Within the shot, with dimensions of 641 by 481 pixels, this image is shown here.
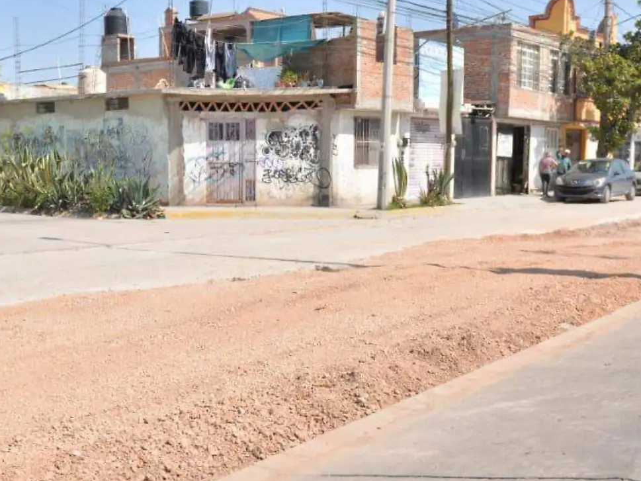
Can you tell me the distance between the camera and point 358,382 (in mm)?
5424

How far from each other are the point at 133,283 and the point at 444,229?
10.0 meters

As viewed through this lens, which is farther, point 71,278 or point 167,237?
point 167,237

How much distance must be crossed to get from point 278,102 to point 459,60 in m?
9.60

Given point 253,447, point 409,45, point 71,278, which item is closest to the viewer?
point 253,447

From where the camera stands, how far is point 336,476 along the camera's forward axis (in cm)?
394

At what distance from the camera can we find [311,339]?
6.65 meters

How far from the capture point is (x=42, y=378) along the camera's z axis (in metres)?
5.52

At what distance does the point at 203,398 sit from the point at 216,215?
17.7m

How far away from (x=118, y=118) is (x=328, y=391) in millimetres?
21552

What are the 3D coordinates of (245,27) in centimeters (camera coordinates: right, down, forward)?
(-279, -785, 3150)

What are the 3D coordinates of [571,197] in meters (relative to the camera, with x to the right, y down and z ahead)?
(8.65, -1.49, 29.95)

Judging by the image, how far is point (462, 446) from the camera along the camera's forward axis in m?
4.32

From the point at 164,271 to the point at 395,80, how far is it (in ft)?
56.1

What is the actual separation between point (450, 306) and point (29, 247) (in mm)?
8885

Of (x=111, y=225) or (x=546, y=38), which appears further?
(x=546, y=38)

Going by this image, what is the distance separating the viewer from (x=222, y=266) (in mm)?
12109

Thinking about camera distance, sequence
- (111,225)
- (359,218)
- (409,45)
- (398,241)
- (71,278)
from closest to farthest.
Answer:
1. (71,278)
2. (398,241)
3. (111,225)
4. (359,218)
5. (409,45)

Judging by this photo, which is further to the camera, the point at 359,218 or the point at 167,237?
the point at 359,218

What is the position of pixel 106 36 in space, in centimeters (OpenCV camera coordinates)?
(-923, -880, 3652)

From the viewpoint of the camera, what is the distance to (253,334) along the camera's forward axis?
6849 mm

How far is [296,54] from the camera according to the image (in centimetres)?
2796

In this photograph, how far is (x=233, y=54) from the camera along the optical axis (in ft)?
92.2
